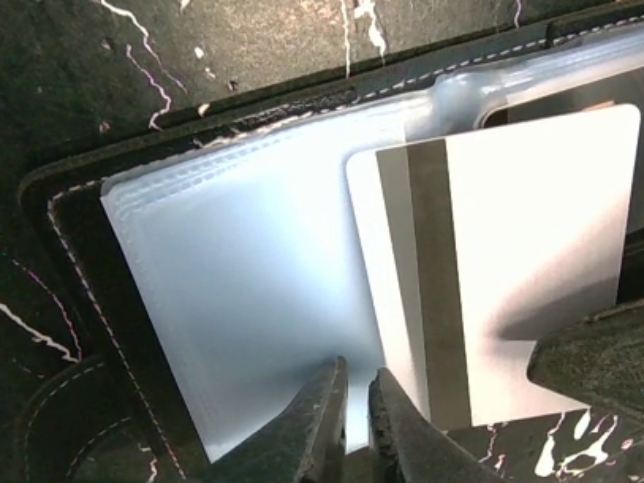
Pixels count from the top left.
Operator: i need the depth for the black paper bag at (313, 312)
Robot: not in this picture
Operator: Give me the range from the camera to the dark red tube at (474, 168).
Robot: not in this picture
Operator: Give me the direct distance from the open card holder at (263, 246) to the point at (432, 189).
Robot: 3.4 cm
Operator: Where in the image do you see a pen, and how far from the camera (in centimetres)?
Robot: not in the image
